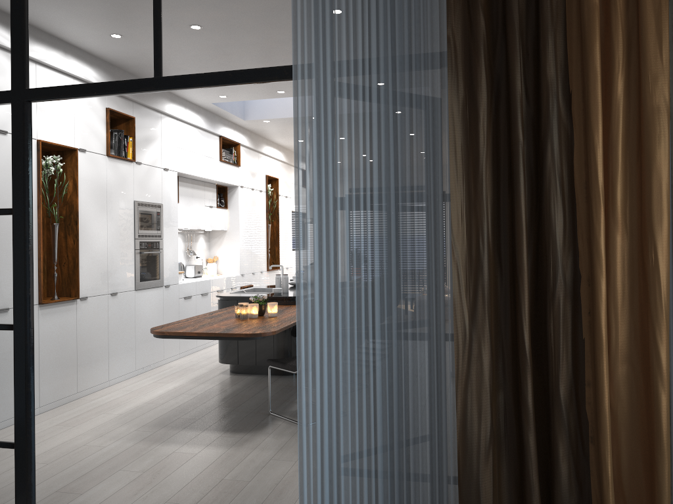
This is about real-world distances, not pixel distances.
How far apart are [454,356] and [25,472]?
197 cm

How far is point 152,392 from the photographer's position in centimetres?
573

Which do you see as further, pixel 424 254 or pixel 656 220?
pixel 424 254

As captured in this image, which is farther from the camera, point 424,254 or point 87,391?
point 87,391

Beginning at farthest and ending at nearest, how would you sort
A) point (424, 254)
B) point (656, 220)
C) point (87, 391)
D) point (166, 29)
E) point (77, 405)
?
point (87, 391)
point (77, 405)
point (166, 29)
point (424, 254)
point (656, 220)

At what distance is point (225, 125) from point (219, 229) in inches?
63.7

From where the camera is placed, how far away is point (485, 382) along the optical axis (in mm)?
1710

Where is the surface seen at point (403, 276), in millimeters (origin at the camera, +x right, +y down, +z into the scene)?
(222, 132, 1923)

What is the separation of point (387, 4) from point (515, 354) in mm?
1197

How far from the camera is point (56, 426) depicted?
4710 mm

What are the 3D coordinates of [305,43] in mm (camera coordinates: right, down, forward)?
(-107, -663, 1997)

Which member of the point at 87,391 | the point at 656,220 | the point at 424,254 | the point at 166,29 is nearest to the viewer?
the point at 656,220

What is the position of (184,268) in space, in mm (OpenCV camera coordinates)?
(-2174, 457, 8326)

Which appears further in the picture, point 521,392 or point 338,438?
point 338,438

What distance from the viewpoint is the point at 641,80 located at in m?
1.69

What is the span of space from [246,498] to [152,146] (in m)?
4.71

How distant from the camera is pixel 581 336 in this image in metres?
1.74

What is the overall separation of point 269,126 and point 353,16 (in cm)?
757

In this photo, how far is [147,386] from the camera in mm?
6003

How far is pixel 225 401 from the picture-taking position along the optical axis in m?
5.38

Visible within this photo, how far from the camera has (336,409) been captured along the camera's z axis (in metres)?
1.96

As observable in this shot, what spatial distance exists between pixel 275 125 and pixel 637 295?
26.6 feet

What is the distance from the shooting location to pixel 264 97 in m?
7.54
